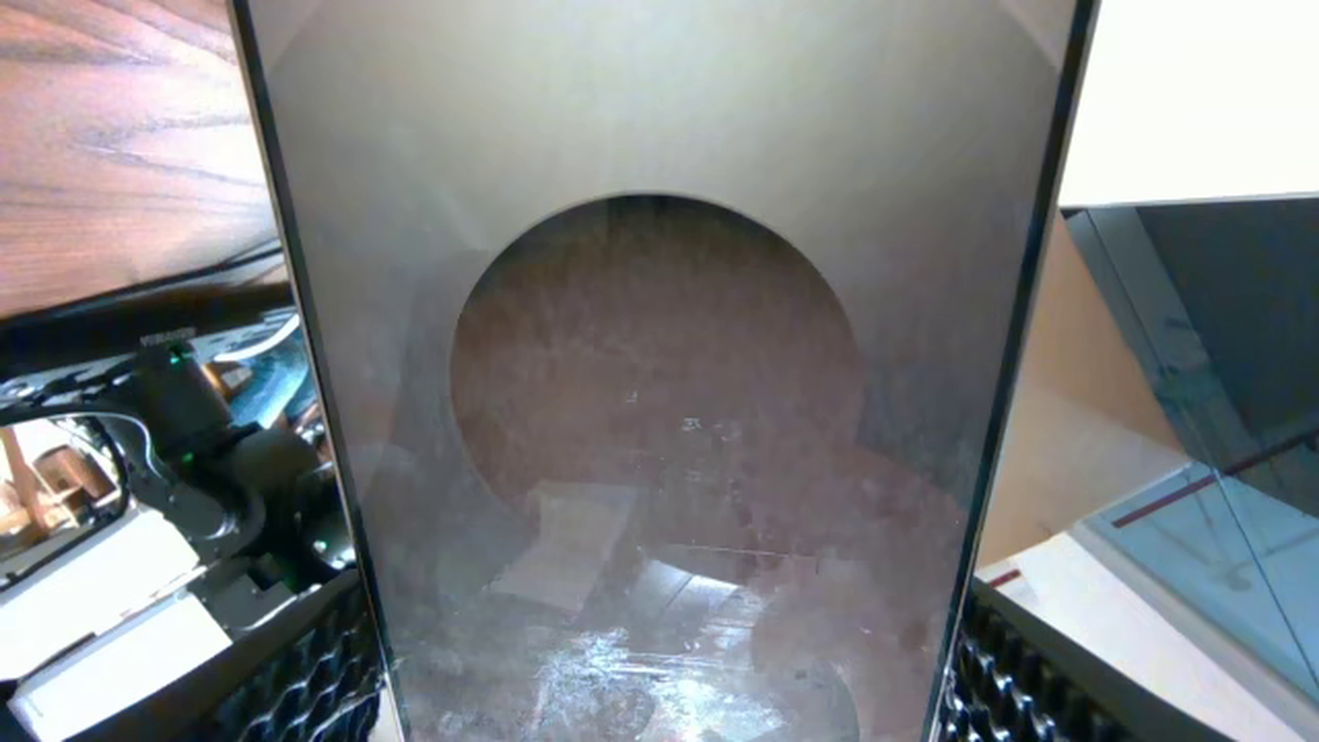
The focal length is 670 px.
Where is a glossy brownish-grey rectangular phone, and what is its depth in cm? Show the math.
Location: (666, 217)
Edges: (318, 371), (1012, 371)
Size in pixels = 1012 - 318 = 694 px
Physical size ≈ 7.9 cm
Depth = focal length · physical size / size in pixels = 670 · 7.9 / 694 = 7.6 cm
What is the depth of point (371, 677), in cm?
9.5
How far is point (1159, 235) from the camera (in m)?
0.835
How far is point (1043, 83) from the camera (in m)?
0.063
